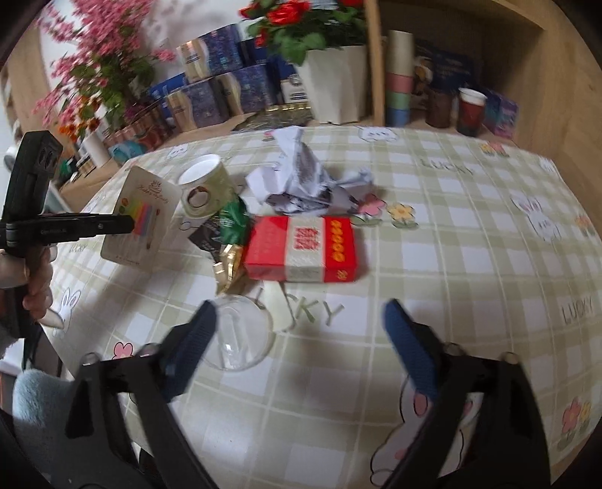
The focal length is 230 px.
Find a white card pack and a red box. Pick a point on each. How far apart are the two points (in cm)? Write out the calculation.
White card pack: at (147, 197), depth ≈ 20.6 cm
Red box: at (287, 248), depth ≈ 18.7 cm
Gap across the image ≈ 16.3 cm
Depth gap = 20.6 - 18.7 = 1.9 cm
Total distance = √(gap across the image² + depth gap²) = √(16.3² + 1.9²) = 16.4 cm
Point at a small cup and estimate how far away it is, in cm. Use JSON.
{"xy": [207, 187], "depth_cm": 26.4}
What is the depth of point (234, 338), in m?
0.172
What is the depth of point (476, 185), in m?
0.253
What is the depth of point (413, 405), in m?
0.117
